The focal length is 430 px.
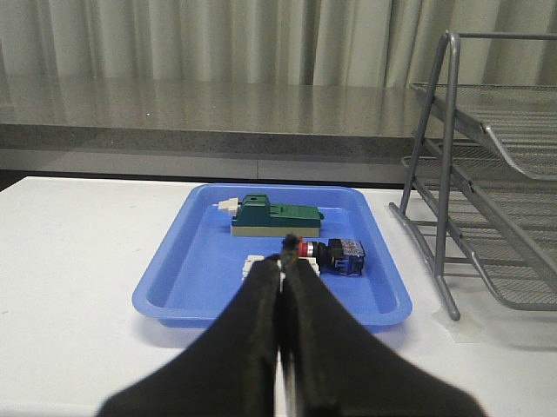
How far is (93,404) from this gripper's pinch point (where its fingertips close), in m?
0.271

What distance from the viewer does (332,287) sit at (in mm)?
457

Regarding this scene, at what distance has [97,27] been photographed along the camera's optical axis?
114.9 cm

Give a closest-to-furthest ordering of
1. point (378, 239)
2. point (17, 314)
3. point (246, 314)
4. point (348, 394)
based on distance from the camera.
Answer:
point (348, 394), point (246, 314), point (17, 314), point (378, 239)

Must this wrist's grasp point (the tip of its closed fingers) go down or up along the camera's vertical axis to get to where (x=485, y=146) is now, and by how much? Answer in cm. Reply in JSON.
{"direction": "up", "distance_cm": 7.2}

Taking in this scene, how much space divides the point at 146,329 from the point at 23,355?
0.098 m

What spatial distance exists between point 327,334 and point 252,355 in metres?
0.014

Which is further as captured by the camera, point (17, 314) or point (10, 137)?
point (10, 137)

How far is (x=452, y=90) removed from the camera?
419mm

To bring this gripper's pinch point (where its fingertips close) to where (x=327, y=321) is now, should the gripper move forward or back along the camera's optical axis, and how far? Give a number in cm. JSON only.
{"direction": "back", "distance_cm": 3.7}

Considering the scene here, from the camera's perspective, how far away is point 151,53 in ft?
3.802

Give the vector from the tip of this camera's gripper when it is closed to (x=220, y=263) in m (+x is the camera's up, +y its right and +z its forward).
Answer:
(-0.050, -0.066, 0.374)

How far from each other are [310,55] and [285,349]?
1.162m

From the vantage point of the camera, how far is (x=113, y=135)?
2.315 ft

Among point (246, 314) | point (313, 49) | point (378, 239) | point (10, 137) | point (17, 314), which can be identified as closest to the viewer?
point (246, 314)

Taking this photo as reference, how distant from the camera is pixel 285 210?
0.557 meters

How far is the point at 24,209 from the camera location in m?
0.610

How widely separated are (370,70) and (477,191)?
2.885 feet

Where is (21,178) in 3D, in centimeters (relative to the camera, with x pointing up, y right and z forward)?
(2.2, -44.4, 74.7)

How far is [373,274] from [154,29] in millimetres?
947

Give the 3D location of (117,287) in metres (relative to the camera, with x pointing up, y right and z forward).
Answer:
(-0.101, -0.168, 0.447)

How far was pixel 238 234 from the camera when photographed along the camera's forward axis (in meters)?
0.548

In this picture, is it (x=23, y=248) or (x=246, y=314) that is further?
(x=23, y=248)

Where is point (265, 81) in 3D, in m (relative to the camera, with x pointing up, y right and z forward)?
(0.310, -0.037, 1.210)

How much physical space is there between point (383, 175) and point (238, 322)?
66.5 centimetres

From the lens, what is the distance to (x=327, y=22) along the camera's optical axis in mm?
1147

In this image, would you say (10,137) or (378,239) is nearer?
(378,239)
